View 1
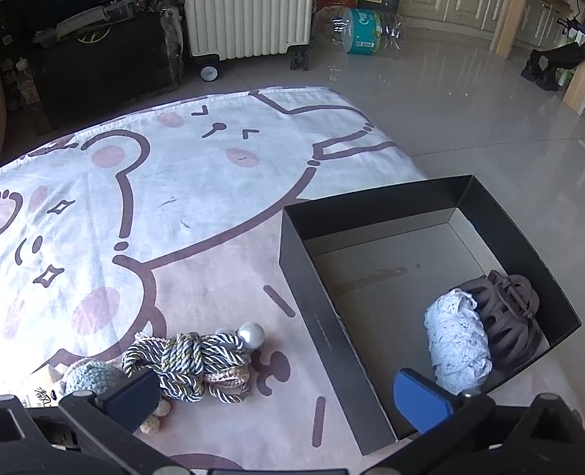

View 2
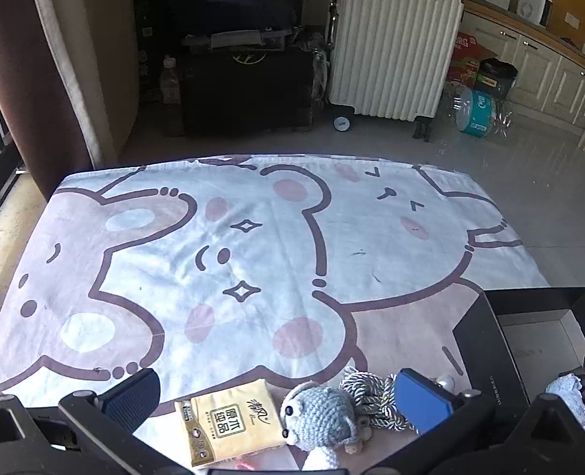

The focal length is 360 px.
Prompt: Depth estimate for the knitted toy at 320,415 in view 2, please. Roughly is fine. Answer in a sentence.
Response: The knitted toy at 320,415 in view 2 is at a depth of 0.22 metres.

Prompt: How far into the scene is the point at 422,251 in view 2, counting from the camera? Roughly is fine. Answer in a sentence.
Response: Looking through the camera, the point at 422,251 in view 2 is about 0.43 metres away.

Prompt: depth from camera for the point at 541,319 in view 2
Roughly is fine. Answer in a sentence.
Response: The distance between the lens and the point at 541,319 in view 2 is 0.36 metres.

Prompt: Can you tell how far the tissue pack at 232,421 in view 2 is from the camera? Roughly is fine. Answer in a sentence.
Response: Judging by eye, the tissue pack at 232,421 in view 2 is 0.24 metres from the camera.

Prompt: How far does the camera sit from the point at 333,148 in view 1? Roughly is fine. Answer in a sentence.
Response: In camera coordinates, the point at 333,148 in view 1 has a depth of 0.43 metres.

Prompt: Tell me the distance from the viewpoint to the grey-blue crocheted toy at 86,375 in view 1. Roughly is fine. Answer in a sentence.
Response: From where the picture was taken, the grey-blue crocheted toy at 86,375 in view 1 is about 0.18 metres away.

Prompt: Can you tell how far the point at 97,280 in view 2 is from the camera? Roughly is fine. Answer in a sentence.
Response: Measured from the camera, the point at 97,280 in view 2 is 0.35 metres away.

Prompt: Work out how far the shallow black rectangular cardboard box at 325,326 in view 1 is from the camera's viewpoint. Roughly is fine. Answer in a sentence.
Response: The distance from the camera to the shallow black rectangular cardboard box at 325,326 in view 1 comes out to 0.23 metres.

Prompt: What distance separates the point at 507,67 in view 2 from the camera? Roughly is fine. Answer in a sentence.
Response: The depth of the point at 507,67 in view 2 is 1.18 metres.

